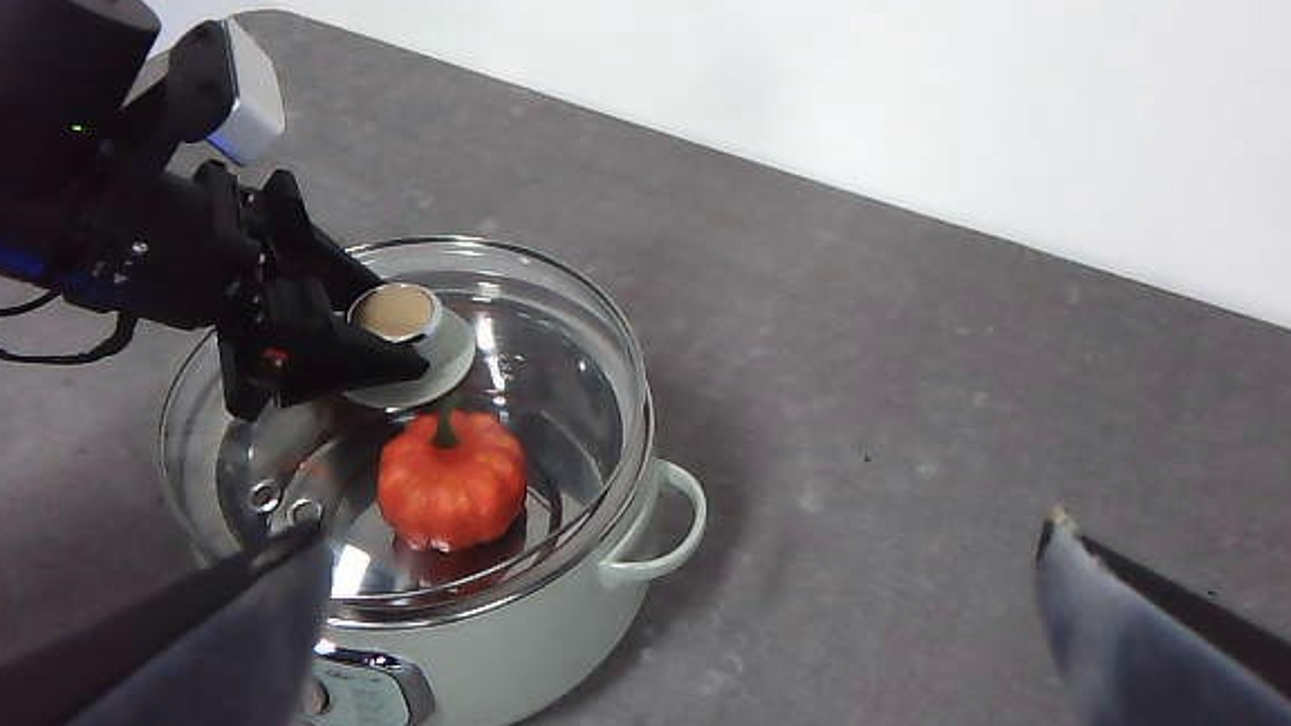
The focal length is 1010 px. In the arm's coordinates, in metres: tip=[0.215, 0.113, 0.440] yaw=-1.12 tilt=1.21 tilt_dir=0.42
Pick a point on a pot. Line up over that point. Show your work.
Pot: pixel (514, 657)
Where the gripper would land: below the image
Gap right in the image ~ -0.050 m
Gap up in the image ~ 0.175 m
Image right, in the arm's axes = (cos(yaw), sin(yaw)) = (cos(-1.12), sin(-1.12)) = (0.436, -0.900)
Image up, in the arm's axes = (-sin(yaw), cos(yaw)) = (0.900, 0.436)
Move = gap right * image right + gap up * image up = -0.050 * (0.436, -0.900) + 0.175 * (0.900, 0.436) = (0.136, 0.121) m
Goal = tip + move = (0.215, 0.113) + (0.136, 0.121) = (0.351, 0.234) m
Distance to move = sqrt(0.136**2 + 0.121**2) = 0.182 m
Lined up already (within 0.02 m)? 0.182 >= 0.02, so no
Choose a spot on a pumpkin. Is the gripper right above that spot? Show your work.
Pumpkin: pixel (451, 478)
Where the gripper would land: below the image
Gap right in the image ~ -0.095 m
Gap up in the image ~ 0.269 m
Image right, in the arm's axes = (cos(yaw), sin(yaw)) = (cos(-1.12), sin(-1.12)) = (0.436, -0.900)
Image up, in the arm's axes = (-sin(yaw), cos(yaw)) = (0.900, 0.436)
Move = gap right * image right + gap up * image up = -0.095 * (0.436, -0.900) + 0.269 * (0.900, 0.436) = (0.201, 0.203) m
Goal = tip + move = (0.215, 0.113) + (0.201, 0.203) = (0.416, 0.316) m
Distance to move = sqrt(0.201**2 + 0.203**2) = 0.286 m
Lined up (within 0.02 m)? 0.286 >= 0.02, so no
